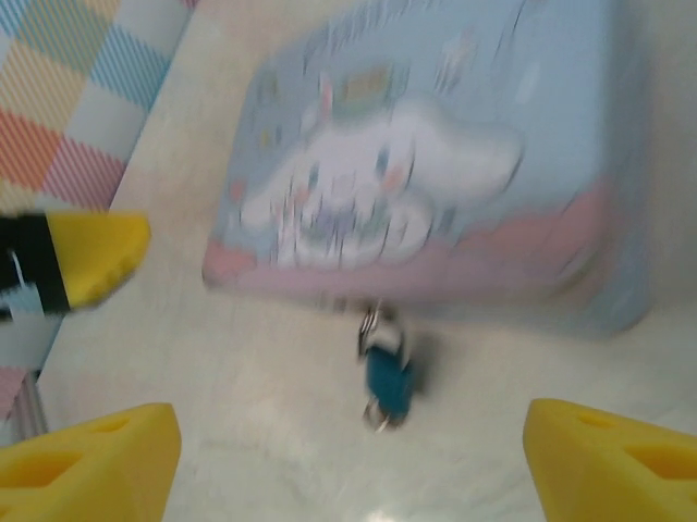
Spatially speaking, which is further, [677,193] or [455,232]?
[677,193]

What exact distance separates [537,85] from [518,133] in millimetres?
14

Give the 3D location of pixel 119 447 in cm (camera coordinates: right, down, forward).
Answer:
(-3.9, 3.2, 7.3)

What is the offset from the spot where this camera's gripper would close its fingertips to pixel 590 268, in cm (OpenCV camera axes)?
(5.3, -3.4, 0.1)

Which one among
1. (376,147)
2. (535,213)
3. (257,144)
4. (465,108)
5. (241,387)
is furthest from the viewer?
(241,387)

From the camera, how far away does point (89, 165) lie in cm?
63.6

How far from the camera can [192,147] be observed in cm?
46.5

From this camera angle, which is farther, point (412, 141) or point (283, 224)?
point (283, 224)

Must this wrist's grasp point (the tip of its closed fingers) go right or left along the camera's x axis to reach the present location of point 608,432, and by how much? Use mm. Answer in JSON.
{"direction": "right", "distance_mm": 45}

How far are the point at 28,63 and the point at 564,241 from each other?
0.707m

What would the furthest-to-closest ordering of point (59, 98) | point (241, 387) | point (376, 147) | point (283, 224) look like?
point (59, 98)
point (241, 387)
point (283, 224)
point (376, 147)

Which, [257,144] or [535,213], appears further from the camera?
[257,144]

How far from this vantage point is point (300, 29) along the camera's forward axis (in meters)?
0.375

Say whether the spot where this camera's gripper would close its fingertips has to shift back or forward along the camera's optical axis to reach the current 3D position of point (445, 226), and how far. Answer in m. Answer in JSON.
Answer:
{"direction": "forward", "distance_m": 0.028}

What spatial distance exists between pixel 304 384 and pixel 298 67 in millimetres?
169

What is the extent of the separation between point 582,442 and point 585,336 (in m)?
0.098

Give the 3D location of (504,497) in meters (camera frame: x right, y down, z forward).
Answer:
(0.061, 0.089, 0.160)

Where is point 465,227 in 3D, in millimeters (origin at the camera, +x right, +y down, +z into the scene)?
(33, -9, 117)

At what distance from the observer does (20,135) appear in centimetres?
57.4

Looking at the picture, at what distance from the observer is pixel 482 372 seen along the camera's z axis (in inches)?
7.07

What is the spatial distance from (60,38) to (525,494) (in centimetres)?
73.0

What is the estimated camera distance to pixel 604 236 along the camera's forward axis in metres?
0.095

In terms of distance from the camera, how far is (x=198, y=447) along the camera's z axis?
0.300 meters

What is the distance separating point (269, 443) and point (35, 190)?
0.564m

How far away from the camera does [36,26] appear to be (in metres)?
0.558

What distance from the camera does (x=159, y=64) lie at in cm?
66.3

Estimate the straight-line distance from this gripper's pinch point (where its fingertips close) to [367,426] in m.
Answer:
0.127
